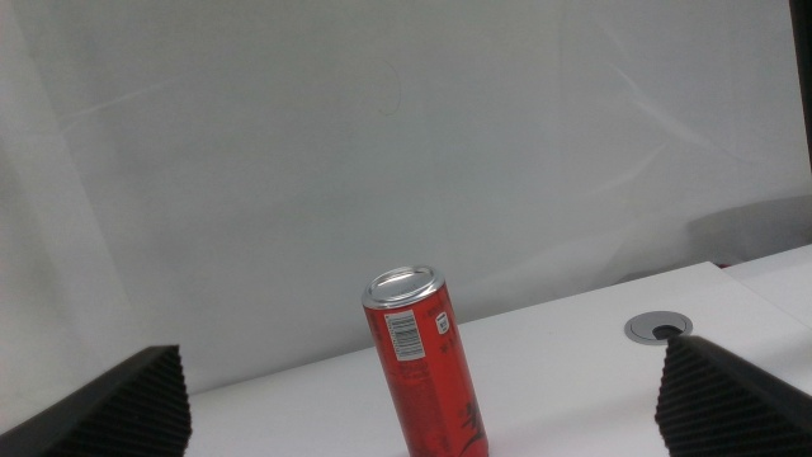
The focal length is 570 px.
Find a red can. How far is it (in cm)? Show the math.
Location: (425, 362)
Edge pixels: (386, 377), (465, 356)
Size in the image = √((465 − 386)² + (377 − 356)²) = 82 px
Real size ≈ 5.1 cm
Depth = focal length × real size ÷ size in the image = 570 × 5.1 ÷ 82 = 35.5 cm
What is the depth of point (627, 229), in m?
0.623
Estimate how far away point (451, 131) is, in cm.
57.0
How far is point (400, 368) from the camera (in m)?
0.350
